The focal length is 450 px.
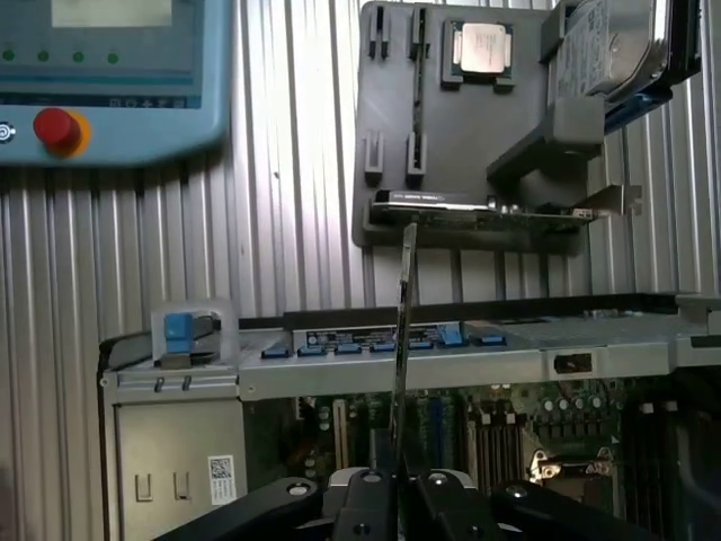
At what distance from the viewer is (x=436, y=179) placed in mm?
391

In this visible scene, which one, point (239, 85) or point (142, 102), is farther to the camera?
point (239, 85)

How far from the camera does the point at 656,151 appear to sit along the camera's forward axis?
1.334 ft

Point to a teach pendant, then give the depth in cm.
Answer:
(113, 79), 36.2 cm

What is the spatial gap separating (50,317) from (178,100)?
0.732ft

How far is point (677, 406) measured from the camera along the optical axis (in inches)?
14.94

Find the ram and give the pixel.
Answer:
(402, 339)

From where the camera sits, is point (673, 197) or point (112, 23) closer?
point (112, 23)

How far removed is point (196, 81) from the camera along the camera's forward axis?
363 mm

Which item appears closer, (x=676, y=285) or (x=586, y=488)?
(x=586, y=488)

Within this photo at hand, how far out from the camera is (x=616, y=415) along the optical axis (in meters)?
0.381

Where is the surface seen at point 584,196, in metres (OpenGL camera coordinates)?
(0.203, 0.072, -0.399)

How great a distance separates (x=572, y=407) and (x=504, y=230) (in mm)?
165

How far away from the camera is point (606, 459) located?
1.244ft

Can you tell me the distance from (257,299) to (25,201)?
22.7 centimetres

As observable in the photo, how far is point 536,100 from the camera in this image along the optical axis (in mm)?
392

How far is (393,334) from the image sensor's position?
38.3cm

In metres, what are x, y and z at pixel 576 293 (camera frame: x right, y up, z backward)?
(0.198, -0.016, -0.403)

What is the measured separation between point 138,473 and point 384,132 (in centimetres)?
31.3
